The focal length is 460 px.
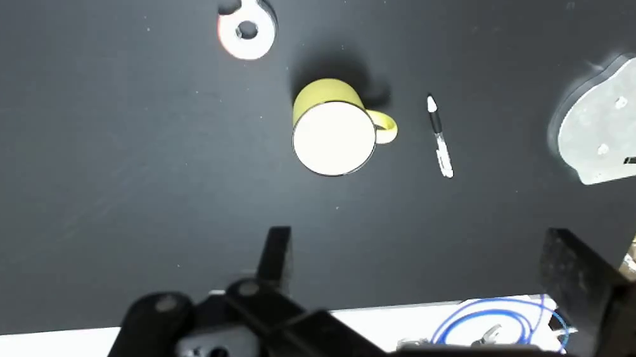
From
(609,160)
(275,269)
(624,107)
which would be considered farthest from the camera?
(609,160)

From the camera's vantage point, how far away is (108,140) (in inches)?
23.20

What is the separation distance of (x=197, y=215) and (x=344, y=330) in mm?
598

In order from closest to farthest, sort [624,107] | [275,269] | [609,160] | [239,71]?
[275,269] → [239,71] → [624,107] → [609,160]

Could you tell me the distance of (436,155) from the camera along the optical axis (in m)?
0.644

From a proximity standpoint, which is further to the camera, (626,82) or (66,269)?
(66,269)

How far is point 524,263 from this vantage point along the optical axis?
780 mm

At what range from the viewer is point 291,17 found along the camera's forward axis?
528 millimetres

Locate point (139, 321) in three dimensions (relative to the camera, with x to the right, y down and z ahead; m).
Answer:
(-0.039, 0.031, 0.102)

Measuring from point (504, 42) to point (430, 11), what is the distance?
4.13 inches

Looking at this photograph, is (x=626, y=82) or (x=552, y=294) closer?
(x=552, y=294)

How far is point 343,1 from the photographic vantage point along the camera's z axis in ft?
1.716

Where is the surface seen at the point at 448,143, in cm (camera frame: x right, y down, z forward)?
(18.0, -4.8, 63.5)

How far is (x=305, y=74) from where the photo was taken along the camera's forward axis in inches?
22.23

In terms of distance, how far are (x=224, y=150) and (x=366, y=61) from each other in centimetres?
21.5

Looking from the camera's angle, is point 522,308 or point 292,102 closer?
point 292,102

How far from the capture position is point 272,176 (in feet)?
2.099

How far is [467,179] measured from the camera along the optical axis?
26.46 inches

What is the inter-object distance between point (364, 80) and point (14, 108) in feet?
1.360

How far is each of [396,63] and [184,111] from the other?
266 millimetres

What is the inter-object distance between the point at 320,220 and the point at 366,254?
0.339 ft

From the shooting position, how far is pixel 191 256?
0.704m

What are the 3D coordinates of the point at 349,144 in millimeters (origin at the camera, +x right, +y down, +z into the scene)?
(35, -39, 523)
